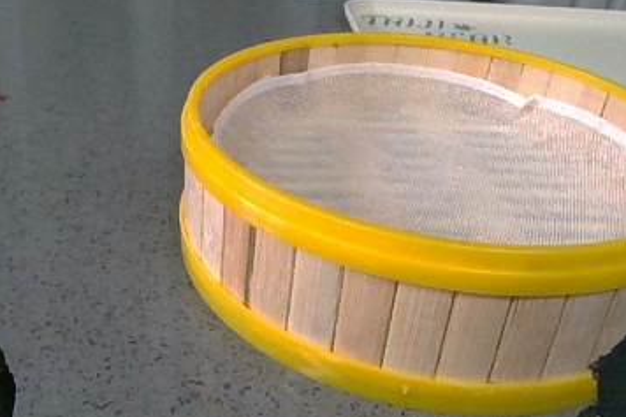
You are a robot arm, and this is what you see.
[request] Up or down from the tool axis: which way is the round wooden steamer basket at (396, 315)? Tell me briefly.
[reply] Move down.
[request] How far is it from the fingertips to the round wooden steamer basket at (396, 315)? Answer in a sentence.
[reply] The gap from the gripper tips to the round wooden steamer basket is around 5.0 inches.
